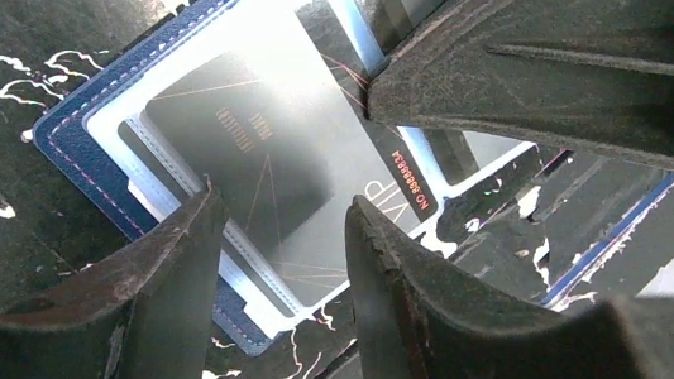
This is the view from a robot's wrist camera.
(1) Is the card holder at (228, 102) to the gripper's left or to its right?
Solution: It's left for the card holder at (228, 102).
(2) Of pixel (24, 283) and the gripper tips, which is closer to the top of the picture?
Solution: The gripper tips are nearer the top of the picture than pixel (24, 283).
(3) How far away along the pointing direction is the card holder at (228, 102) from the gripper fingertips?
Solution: Roughly 16 mm ahead of the tips.
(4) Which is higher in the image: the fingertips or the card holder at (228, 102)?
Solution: In the image, the card holder at (228, 102) appears higher than the fingertips.
